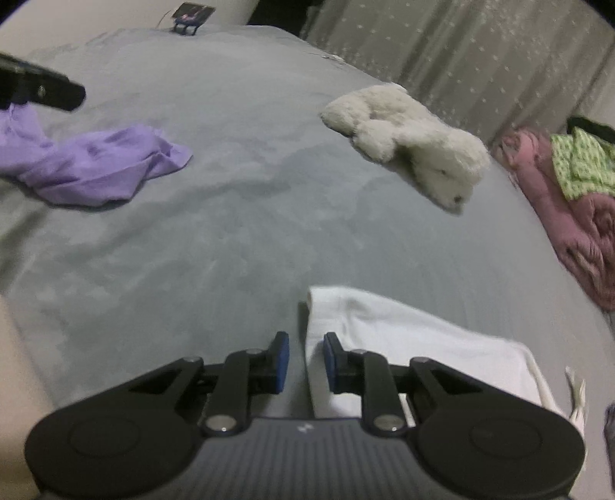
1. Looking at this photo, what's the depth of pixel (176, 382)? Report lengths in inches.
It's 2.9 inches away.
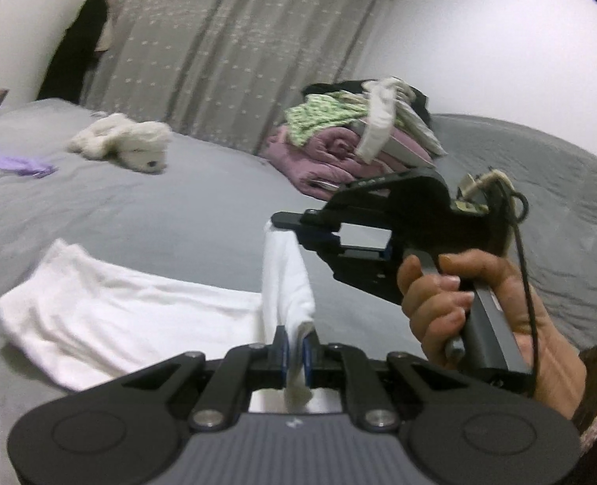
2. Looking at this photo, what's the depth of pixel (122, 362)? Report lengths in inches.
It's 6.2 inches away.
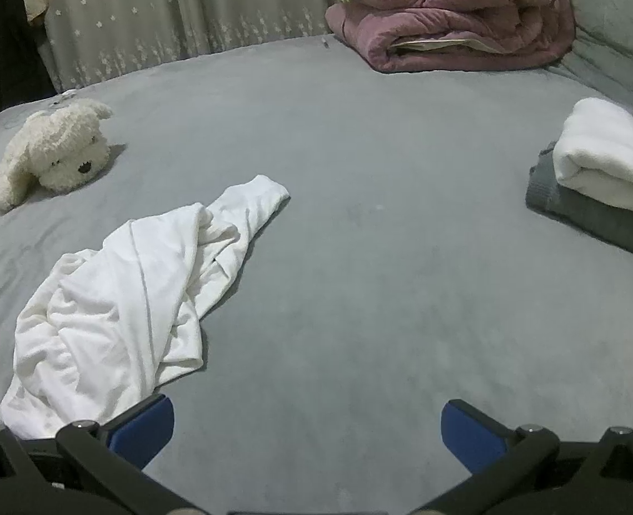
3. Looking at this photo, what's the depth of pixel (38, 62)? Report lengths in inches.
It's 74.1 inches away.
